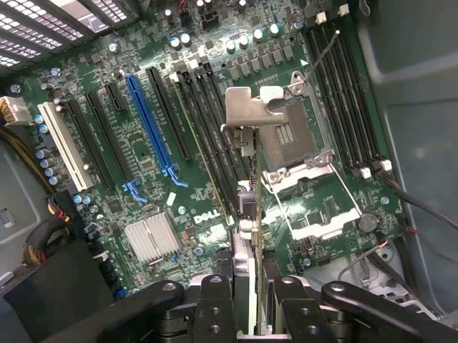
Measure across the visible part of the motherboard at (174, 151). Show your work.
Actual span: about 31.9 cm
Endpoints: (50, 183), (373, 100)
Apparent span = sqrt((373 - 50)^2 + (183 - 100)^2) = 333 px
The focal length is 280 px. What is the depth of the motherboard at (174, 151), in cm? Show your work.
Depth = focal length * actual span / apparent span = 280 * 31.9 / 333 = 26.8 cm
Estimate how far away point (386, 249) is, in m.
0.309
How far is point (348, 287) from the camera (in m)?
0.104
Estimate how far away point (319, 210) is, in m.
0.285
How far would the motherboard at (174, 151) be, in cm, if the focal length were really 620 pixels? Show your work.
Depth = focal length * actual span / apparent span = 620 * 31.9 / 333 = 59.4 cm
